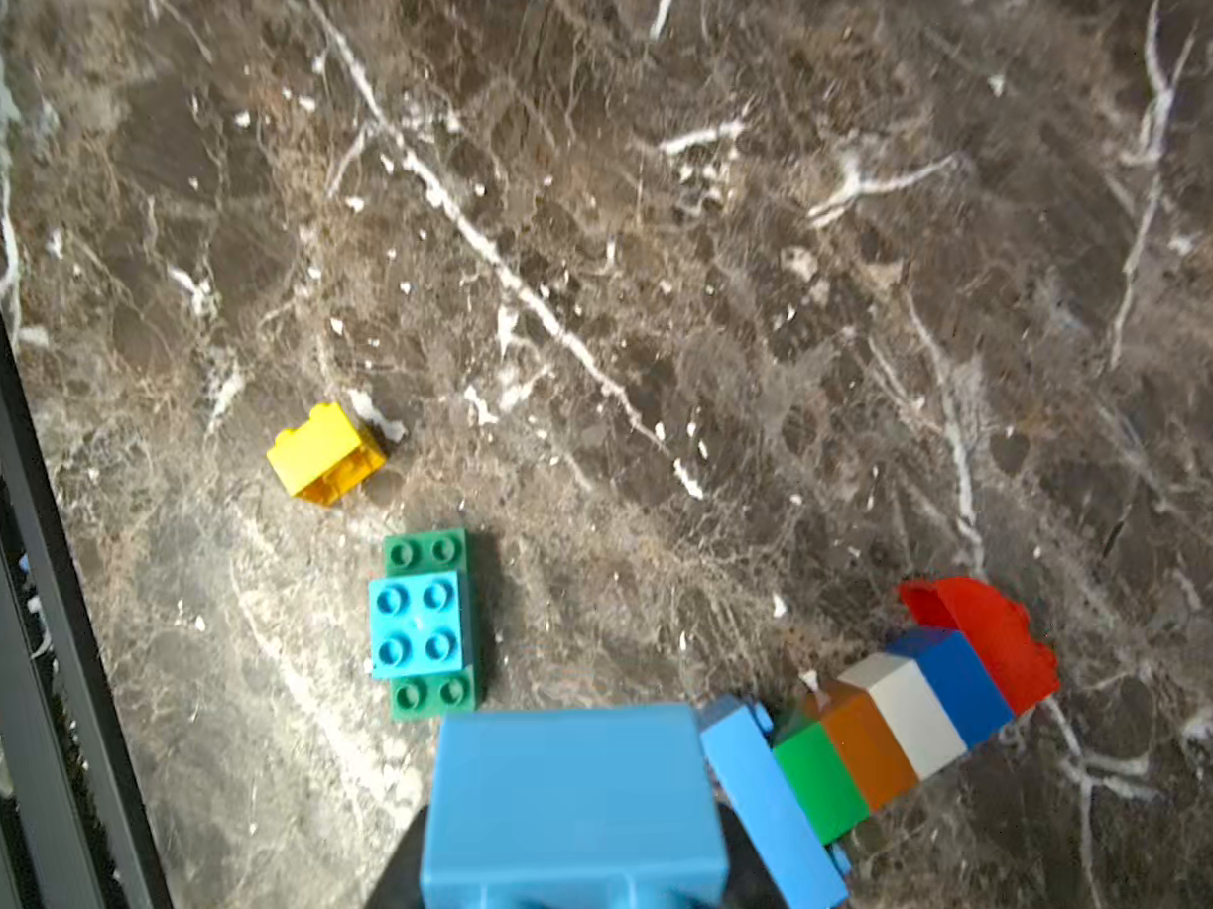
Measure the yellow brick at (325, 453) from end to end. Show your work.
True span ≈ 3.3 cm
Edge pixels: (284, 485), (358, 428)
Span in pixels = √((358 - 284)² + (485 - 428)²) = 93 px
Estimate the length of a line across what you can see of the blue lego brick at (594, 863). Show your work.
True span ≈ 3.1 cm
Edge pixels: (422, 863), (727, 863)
Span in pixels = 727 - 422 = 305 px
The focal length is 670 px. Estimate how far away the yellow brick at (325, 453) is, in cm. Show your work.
Distance = focal length · true span / span in pixels = 670 · 3.3 / 93 = 23.8 cm
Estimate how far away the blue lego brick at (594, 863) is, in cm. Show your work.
Distance = focal length · true span / span in pixels = 670 · 3.1 / 305 = 6.8 cm
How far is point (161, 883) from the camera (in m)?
0.258
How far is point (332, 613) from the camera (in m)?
0.271
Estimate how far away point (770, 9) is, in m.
0.314
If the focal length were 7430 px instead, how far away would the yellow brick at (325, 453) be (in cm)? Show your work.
Distance = focal length · true span / span in pixels = 7430 · 3.3 / 93 = 263.6 cm
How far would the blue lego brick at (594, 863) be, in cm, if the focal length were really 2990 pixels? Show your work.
Distance = focal length · true span / span in pixels = 2990 · 3.1 / 305 = 30.4 cm
